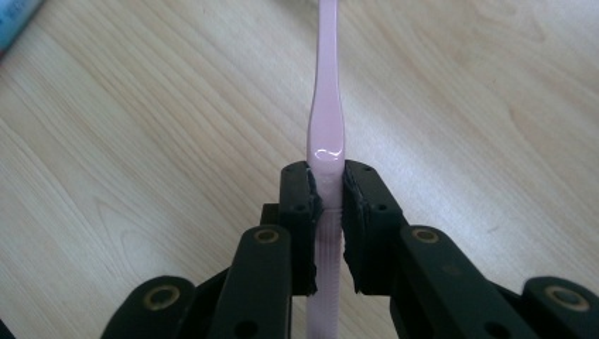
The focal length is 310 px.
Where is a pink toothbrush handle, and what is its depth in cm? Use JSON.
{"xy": [325, 134], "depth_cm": 9.7}
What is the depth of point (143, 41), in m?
0.218
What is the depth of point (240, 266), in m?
0.062
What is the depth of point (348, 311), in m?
0.190
